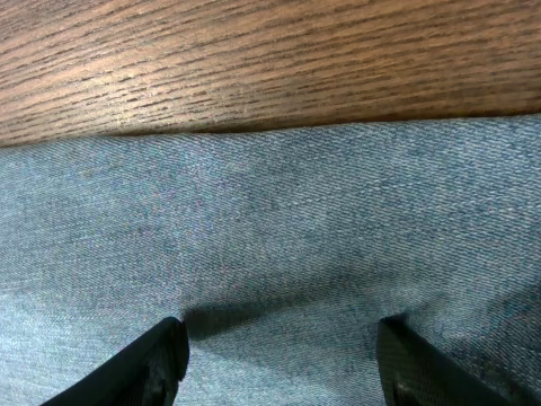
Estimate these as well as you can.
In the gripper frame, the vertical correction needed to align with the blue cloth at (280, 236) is 2.5 cm up.
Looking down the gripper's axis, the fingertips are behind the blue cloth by 0.9 cm.
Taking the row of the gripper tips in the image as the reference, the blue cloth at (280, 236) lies above it.
